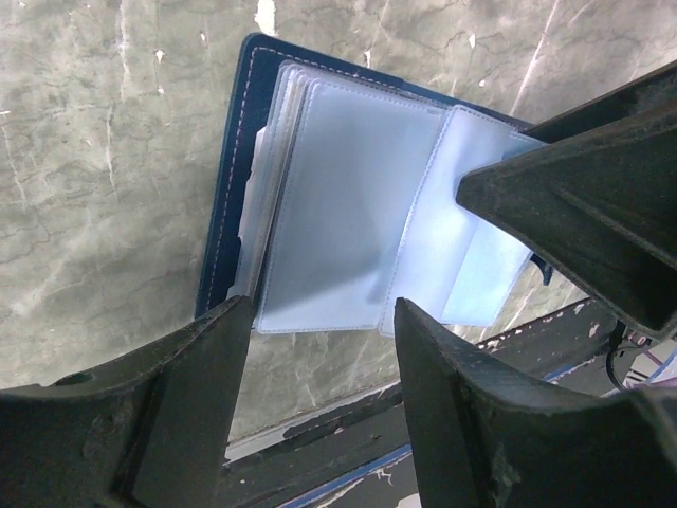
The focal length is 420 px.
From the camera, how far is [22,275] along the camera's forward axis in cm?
12.3

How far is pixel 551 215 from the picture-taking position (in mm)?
134

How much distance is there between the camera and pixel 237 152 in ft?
0.44

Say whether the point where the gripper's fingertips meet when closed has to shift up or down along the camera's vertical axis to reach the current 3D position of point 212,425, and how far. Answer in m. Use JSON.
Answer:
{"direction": "down", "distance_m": 0.027}

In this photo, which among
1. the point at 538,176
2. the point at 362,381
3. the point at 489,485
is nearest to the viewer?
the point at 489,485

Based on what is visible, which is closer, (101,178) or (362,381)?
(101,178)

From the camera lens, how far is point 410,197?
0.519 ft

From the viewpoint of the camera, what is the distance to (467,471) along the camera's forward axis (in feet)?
0.23

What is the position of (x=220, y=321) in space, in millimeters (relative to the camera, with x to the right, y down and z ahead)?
(-33, 18, 117)

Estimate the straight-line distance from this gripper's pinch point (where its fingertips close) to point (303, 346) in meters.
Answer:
0.05

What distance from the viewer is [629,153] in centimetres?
11.0

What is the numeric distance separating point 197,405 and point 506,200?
11.6 cm

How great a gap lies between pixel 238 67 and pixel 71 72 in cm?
4.5

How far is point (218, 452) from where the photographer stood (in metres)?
0.12

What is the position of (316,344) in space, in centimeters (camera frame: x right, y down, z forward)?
(-1.0, 4.0, 19.0)

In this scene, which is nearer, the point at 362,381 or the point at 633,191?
the point at 633,191

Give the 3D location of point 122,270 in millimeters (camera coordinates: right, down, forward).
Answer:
(-71, 4, 136)

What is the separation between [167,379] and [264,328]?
0.259ft

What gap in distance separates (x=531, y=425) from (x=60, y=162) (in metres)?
0.13

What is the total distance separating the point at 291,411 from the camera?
201 millimetres

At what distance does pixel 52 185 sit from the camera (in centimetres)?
11.7

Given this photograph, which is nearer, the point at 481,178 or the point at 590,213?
the point at 590,213

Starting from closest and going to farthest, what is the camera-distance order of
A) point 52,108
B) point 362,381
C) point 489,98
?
point 52,108
point 489,98
point 362,381

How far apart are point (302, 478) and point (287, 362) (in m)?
0.08

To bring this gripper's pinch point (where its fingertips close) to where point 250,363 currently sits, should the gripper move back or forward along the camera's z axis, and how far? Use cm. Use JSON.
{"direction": "forward", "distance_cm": 2.8}

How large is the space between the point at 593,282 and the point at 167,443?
126mm

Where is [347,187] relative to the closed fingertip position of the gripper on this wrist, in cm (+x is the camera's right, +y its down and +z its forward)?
(0.2, -4.3, -0.3)
